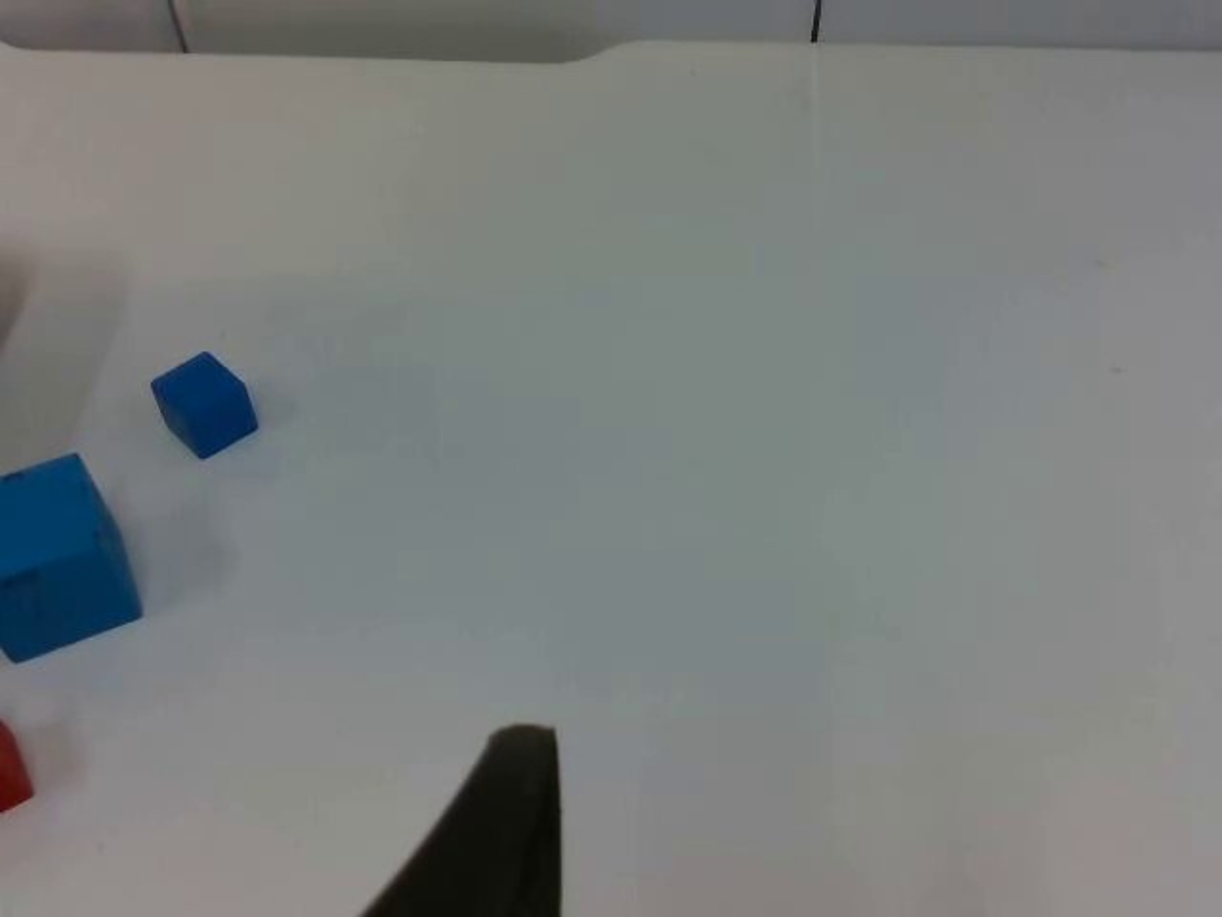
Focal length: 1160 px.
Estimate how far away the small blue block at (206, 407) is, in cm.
49.4
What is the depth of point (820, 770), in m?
0.419
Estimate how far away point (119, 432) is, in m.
0.524
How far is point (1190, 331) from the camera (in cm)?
56.4
